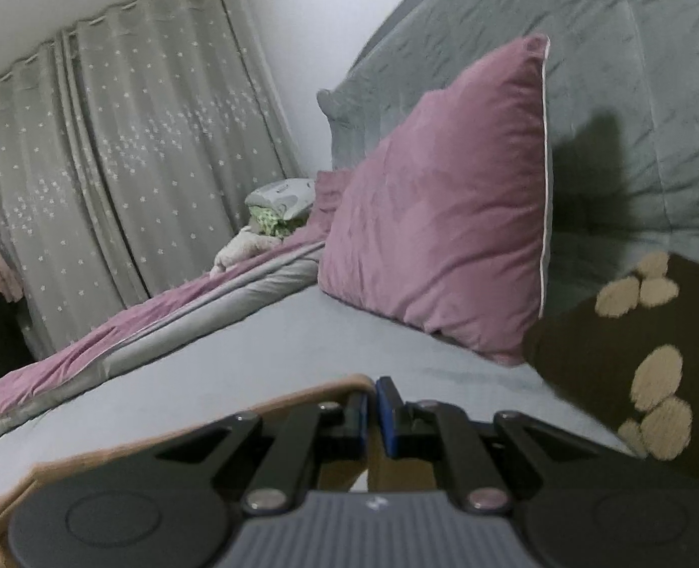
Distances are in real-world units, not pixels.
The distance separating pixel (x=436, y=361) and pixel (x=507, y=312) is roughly 0.115 metres.
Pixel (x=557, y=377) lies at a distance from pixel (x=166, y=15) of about 2.971 metres.
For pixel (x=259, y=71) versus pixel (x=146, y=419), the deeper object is pixel (x=259, y=71).
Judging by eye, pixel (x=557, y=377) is 0.277 metres from the camera.
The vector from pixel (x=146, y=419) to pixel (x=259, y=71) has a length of 2.377 metres.
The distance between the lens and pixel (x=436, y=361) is 0.449 metres.
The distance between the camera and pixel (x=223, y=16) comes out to 2.047 metres.
